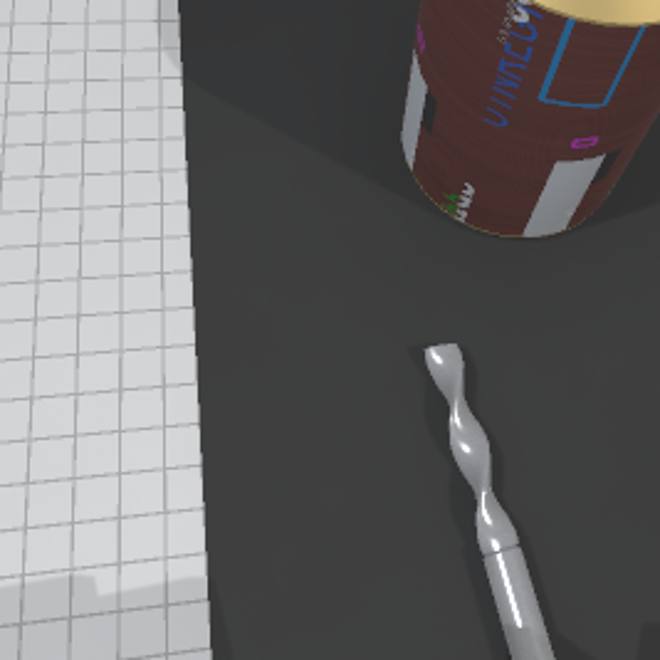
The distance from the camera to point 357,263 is 27.4 centimetres.
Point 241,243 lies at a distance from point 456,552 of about 11.2 centimetres.
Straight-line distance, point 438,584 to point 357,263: 9.8 centimetres.
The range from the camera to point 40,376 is 26.2 centimetres.
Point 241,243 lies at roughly 27.6 centimetres from the camera.
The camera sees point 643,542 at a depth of 24.4 centimetres.
